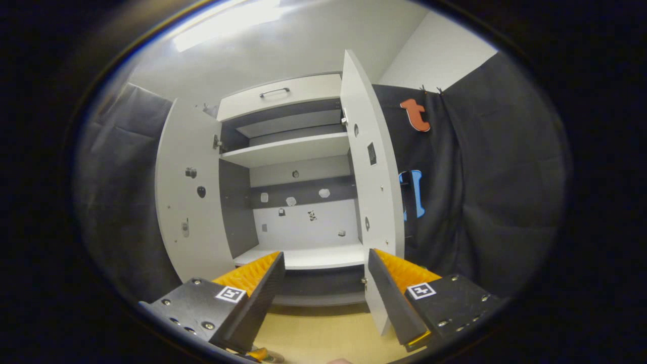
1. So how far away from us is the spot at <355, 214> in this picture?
around 76.0 cm
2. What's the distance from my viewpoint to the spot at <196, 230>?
around 31.5 cm
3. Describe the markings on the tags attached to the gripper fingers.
They have square black-and-white fiducial-style patterns.
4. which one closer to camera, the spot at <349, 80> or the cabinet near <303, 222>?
the spot at <349, 80>
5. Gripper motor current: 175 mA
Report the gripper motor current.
The gripper motor current is 175 mA.
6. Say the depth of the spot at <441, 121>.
around 83.2 cm
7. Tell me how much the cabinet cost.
I can't tell the cabinet's price from a photo.
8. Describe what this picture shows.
A fisheye view shows a white cabinet with its two doors open and nothing but small stickers or marks visible inside, with dark cloth hanging on both sides and two black and orange gripper fingers in the foreground.
